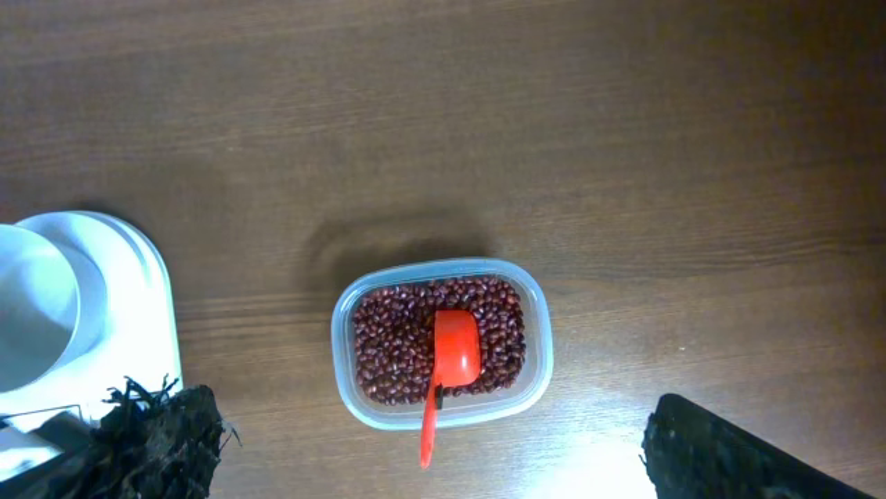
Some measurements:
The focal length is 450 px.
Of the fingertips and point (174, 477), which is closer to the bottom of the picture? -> point (174, 477)
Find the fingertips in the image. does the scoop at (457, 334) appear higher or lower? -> higher
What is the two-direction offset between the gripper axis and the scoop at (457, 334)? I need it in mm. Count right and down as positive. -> [+12, +125]
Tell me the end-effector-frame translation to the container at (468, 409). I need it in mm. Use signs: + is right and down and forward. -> [+21, +176, +182]
